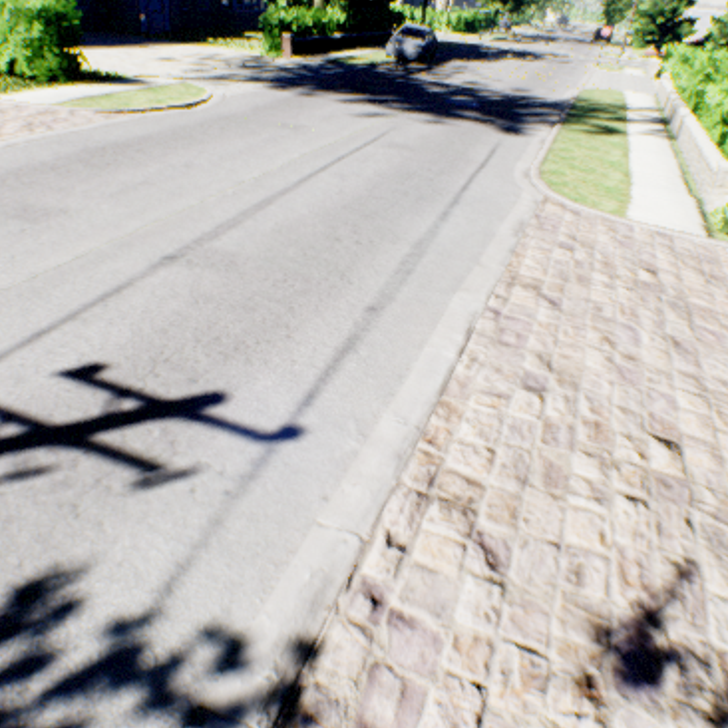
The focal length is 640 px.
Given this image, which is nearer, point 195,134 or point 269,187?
point 269,187

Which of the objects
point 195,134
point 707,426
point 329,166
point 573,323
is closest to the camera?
point 707,426

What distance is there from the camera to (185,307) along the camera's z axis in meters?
6.78

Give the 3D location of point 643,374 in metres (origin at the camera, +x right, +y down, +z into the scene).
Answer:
(2.82, 0.08, 6.47)

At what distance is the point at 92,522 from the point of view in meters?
4.22

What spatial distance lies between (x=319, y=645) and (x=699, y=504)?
3095 millimetres

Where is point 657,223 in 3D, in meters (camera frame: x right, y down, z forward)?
(5.09, -2.47, 10.87)

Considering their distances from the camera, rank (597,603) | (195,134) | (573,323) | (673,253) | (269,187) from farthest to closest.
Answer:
(195,134) > (269,187) > (673,253) > (573,323) > (597,603)

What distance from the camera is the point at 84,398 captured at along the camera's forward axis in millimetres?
5278

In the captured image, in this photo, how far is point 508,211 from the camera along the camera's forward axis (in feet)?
35.6

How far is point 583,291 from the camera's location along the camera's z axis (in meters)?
8.09

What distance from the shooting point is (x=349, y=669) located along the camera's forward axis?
3.54 metres

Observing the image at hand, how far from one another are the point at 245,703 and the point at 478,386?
11.4ft

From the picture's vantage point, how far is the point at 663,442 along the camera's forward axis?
18.2 feet

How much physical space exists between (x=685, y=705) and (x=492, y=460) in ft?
6.55

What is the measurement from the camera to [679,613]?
4.06 m

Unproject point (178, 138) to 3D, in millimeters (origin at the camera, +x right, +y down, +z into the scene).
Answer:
(-3913, -4780, 12975)

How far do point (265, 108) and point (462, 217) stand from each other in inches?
352

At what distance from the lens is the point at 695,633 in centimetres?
395

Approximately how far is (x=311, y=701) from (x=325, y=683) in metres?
0.11

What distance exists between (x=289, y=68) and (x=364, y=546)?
77.2ft

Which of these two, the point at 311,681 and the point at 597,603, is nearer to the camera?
the point at 311,681
